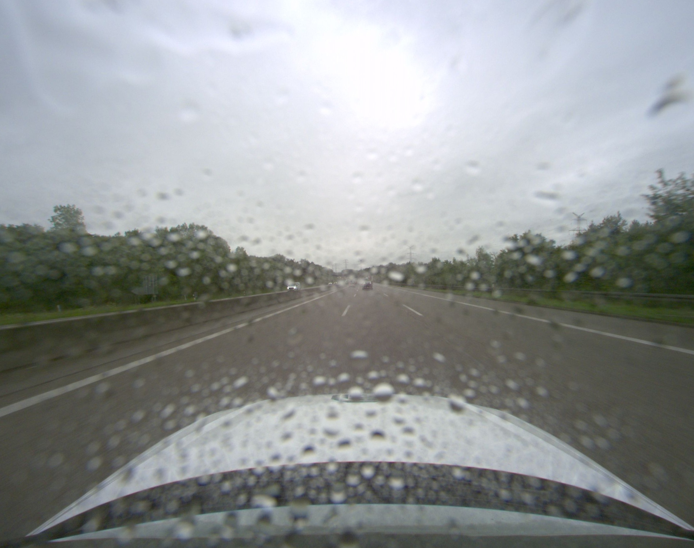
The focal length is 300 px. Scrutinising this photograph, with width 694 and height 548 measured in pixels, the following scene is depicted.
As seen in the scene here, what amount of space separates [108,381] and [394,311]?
11.5 m

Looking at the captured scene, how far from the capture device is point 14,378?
520 cm

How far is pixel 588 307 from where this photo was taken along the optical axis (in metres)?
12.9

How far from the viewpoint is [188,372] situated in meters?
5.26

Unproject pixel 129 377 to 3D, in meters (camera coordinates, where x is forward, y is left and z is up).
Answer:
(5.01, 3.64, -1.71)

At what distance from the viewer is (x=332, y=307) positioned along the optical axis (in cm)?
1786

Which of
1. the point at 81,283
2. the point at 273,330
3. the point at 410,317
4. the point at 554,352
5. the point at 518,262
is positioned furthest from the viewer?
the point at 81,283

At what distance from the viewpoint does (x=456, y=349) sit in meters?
6.53

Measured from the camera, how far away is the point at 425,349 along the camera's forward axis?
6.54m

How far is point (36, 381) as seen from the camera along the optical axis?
4894 millimetres

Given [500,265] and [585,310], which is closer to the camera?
[585,310]

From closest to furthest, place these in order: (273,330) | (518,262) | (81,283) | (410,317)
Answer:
(273,330)
(410,317)
(518,262)
(81,283)

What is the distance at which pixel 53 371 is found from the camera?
17.9ft

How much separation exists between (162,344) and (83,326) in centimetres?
179

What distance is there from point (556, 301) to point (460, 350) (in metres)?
13.7

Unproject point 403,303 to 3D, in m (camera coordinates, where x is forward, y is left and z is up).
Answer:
(20.06, -3.84, -1.97)

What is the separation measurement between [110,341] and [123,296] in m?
47.2

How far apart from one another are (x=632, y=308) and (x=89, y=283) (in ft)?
202

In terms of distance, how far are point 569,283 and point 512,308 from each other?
9.19 metres

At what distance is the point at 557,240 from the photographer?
25.6 metres

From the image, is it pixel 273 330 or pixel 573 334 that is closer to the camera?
pixel 573 334

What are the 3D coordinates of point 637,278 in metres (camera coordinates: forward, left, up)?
(16.78, -16.69, -0.26)

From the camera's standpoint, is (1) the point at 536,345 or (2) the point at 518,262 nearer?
(1) the point at 536,345
